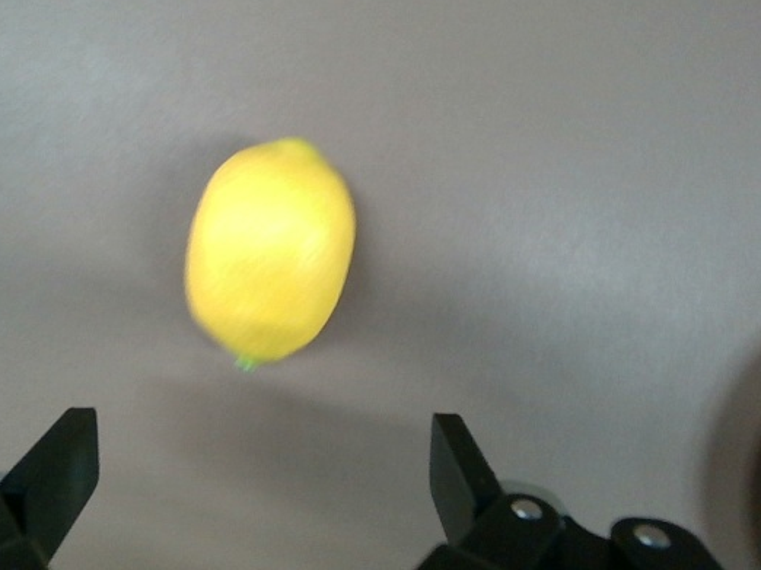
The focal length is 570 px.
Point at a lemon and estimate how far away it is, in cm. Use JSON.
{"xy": [271, 235], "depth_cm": 19.0}
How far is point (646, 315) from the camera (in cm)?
26.7
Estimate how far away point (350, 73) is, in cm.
25.2
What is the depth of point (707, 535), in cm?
27.4
